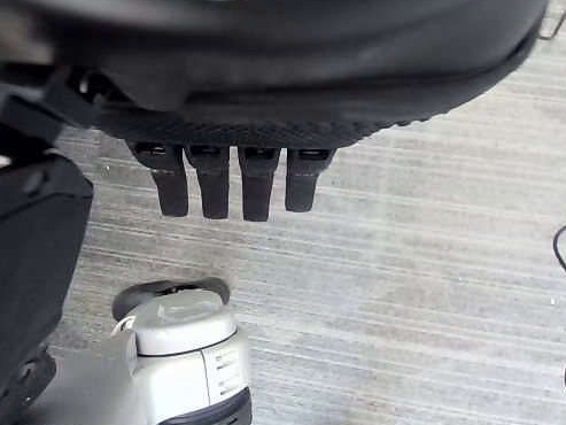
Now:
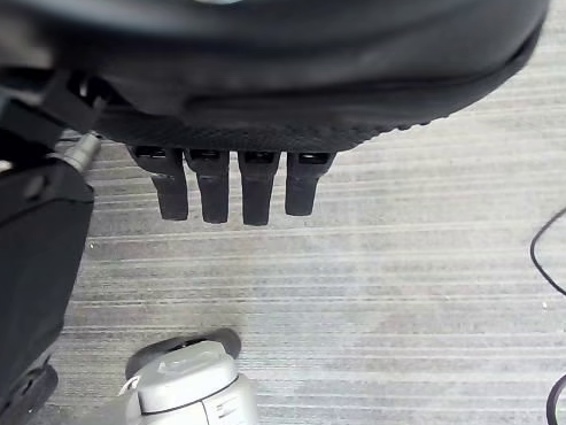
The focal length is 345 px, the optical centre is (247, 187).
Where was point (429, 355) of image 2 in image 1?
[430, 330]
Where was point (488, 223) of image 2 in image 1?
[518, 214]
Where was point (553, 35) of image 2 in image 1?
out of view
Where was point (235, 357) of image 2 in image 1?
[236, 303]
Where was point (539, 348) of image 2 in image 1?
[536, 340]
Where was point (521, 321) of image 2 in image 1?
[526, 312]
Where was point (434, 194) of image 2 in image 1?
[471, 175]
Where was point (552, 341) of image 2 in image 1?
[551, 336]
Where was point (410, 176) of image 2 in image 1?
[451, 152]
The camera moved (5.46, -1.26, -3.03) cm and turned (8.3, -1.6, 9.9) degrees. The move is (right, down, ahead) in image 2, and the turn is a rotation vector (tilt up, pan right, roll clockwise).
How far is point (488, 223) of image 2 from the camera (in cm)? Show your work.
Same point in image 1: (518, 214)
Lens distortion: small
Without the rotation = (518, 214) rotated by (-8.3, 1.6, -9.9) degrees = (542, 216)
Disparity in x = 542 - 488 = 54 px
Pixels from centre = 542 - 247 = 295 px
Depth = (focal length * move right - pixels from centre * move ahead) / disparity = (345 * 5.46 - 295 * (-3.03)) / 54 = (1883.7 - (-893.85)) / 54 = 2777.55 / 54 = 51.4 cm
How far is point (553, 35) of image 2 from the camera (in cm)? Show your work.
Same point in image 1: out of view, so can't triangulate
Depth ≈ 57.0 cm
